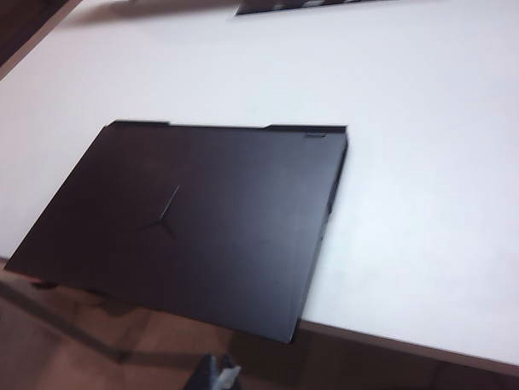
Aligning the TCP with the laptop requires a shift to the left.
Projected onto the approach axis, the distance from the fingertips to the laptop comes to 11.4 inches.
